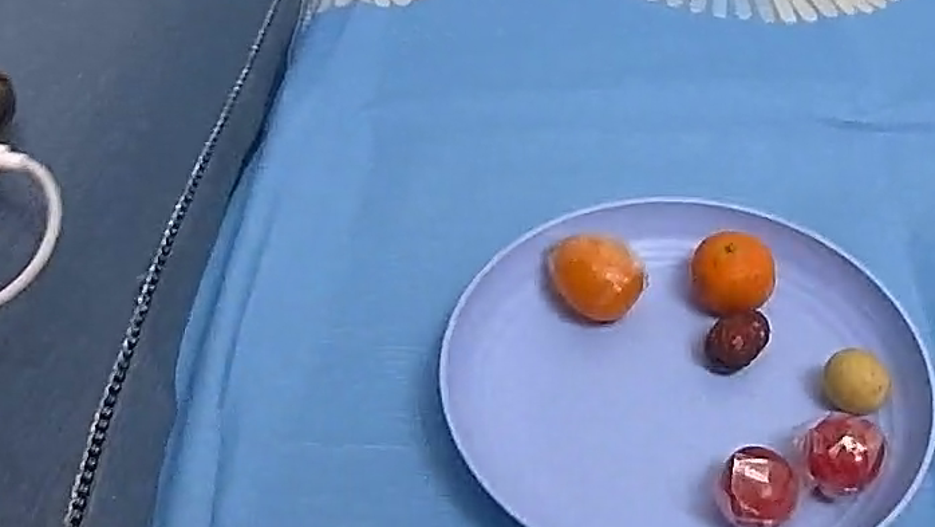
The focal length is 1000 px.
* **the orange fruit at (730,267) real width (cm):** 3.6
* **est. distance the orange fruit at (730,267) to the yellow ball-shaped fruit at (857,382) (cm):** 7.5
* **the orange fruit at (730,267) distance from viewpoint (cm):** 42.0
